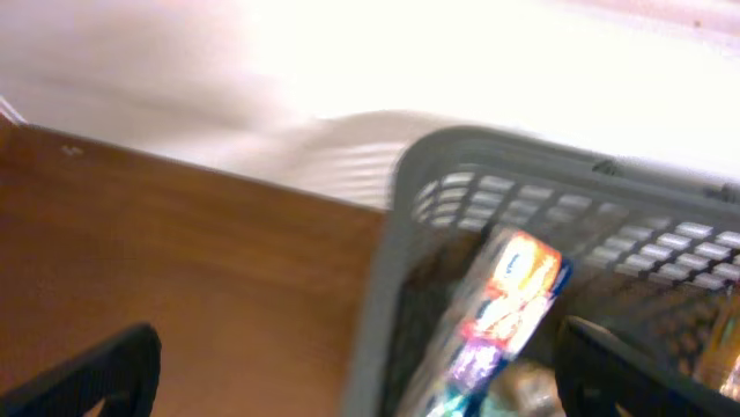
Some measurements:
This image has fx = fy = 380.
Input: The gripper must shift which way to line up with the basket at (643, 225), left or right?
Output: Hmm, right.
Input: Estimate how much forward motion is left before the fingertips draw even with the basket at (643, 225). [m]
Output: That'd be 0.231 meters.
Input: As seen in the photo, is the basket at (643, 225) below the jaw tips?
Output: No.
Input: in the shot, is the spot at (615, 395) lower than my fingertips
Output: Yes.
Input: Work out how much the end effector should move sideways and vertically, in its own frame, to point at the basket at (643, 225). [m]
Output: Move the gripper 0.251 meters right and 0.091 meters down.
